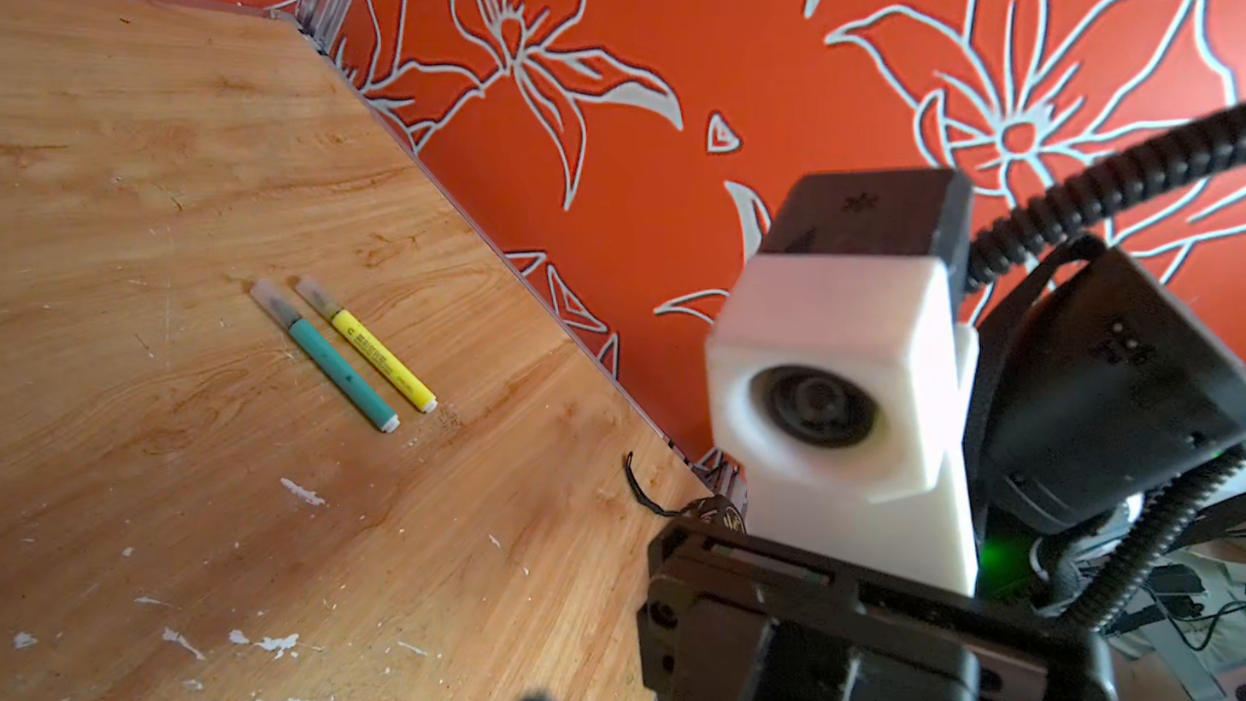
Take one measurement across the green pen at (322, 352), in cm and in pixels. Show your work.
True size: about 14.0 cm
Endpoints: (256, 283), (394, 428)
Size in pixels = sqrt((394 - 256)^2 + (428 - 283)^2) = 200 px
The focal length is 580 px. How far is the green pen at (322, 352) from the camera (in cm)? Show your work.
Distance from the camera = focal length * true size / size in pixels = 580 * 14.0 / 200 = 40.6 cm
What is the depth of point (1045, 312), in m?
0.161
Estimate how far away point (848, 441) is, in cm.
8.9
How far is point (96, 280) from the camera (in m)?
0.349
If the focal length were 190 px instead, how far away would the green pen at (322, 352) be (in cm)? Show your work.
Distance from the camera = focal length * true size / size in pixels = 190 * 14.0 / 200 = 13.3 cm
